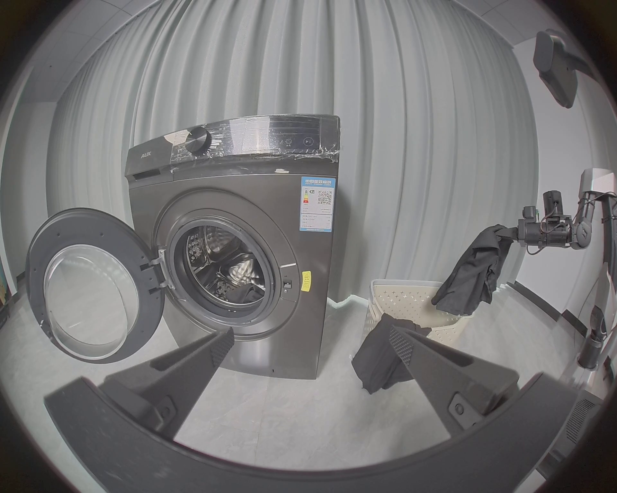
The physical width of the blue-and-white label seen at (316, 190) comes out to 6.6 cm.
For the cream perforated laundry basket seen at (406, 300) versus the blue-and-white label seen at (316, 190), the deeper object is the cream perforated laundry basket.
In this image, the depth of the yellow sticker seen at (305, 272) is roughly 37.9 cm.
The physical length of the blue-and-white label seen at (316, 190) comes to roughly 10.9 cm.
